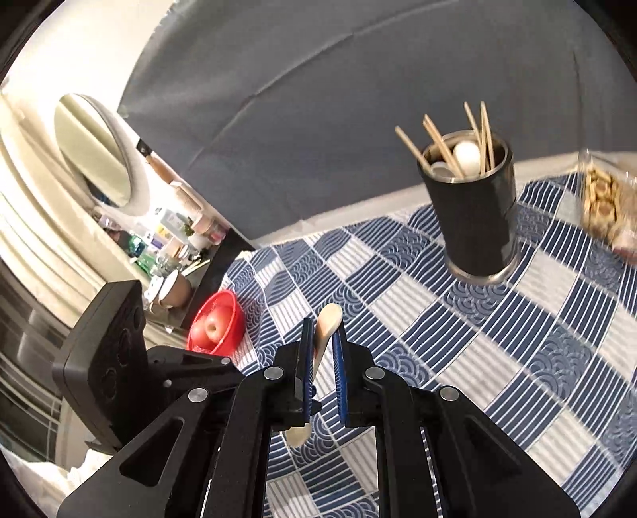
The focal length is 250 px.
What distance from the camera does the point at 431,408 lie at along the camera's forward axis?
6.8 centimetres

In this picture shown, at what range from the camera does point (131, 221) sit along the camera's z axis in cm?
88.1

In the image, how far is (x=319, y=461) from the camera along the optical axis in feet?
0.80

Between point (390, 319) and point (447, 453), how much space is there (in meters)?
0.29

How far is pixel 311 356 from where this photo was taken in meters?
0.10

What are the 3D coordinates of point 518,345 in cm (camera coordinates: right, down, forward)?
(22.6, 9.1, 19.6)

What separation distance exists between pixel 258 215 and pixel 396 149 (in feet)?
1.36

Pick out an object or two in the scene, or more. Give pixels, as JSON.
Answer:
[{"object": "red mesh basket", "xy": [227, 319]}]

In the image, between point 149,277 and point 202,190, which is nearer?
point 202,190

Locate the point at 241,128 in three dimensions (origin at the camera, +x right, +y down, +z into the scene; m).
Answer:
(-0.156, -0.279, 0.431)

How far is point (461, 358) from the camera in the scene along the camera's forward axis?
23.4 cm

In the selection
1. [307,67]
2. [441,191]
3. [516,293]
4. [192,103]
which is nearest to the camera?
[441,191]

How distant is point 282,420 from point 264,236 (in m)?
0.69

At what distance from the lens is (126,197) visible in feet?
2.46

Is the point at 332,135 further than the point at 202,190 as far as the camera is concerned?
No

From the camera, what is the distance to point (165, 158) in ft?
1.80

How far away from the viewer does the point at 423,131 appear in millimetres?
345

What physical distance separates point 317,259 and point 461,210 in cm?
33.0
